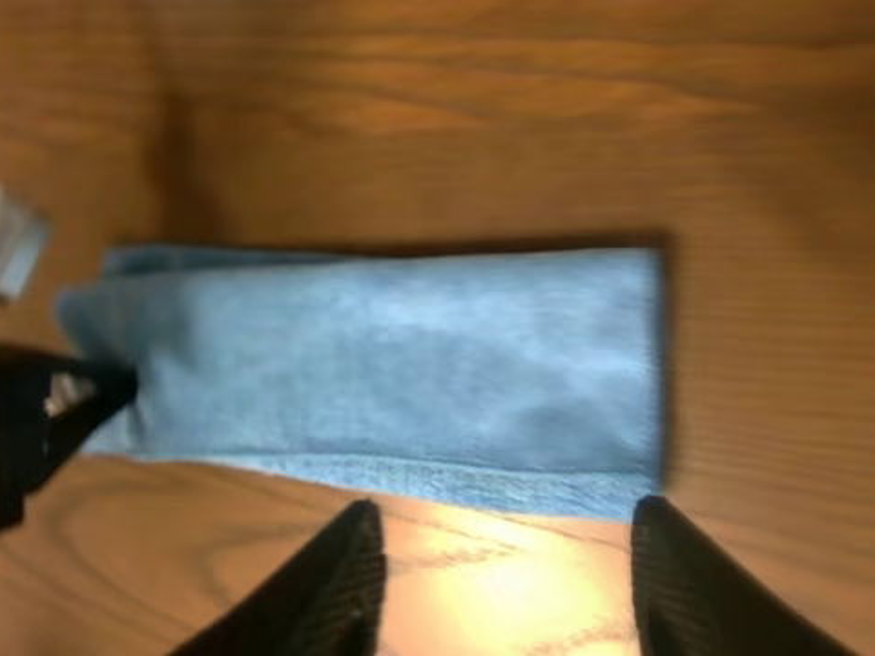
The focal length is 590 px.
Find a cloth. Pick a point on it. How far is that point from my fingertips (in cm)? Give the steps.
Where the fingertips would meet: pixel (498, 542), depth ~ 9.5 cm
Cloth: pixel (442, 379), depth ~ 25.4 cm
Ahead = object depth - fingertip depth = 25.4 - 9.5 = 15.9 cm
Right of the fingertips ~ -2.4 cm
Down from the fingertips ~ -1.1 cm
Straight-line distance = sqrt(ahead**2 + right**2 + down**2) = sqrt(15.9**2 + (-2.4)**2 + (-1.1)**2) = 16.1 cm
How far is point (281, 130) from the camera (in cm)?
28.0
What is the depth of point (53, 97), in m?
0.33
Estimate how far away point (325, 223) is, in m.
0.27
